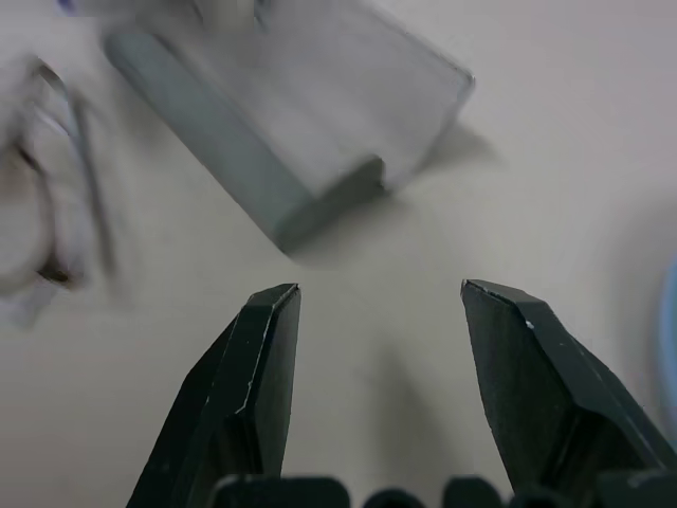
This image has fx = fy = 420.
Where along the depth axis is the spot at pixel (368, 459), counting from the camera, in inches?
About 5.2 inches.
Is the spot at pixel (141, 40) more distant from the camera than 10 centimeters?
Yes.
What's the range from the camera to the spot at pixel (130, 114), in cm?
20.8 centimeters or so.
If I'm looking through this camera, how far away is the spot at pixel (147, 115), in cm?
Maybe 20.9 centimeters.
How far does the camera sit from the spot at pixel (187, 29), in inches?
Estimated at 9.8 inches.
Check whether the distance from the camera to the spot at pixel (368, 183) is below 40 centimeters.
Yes.
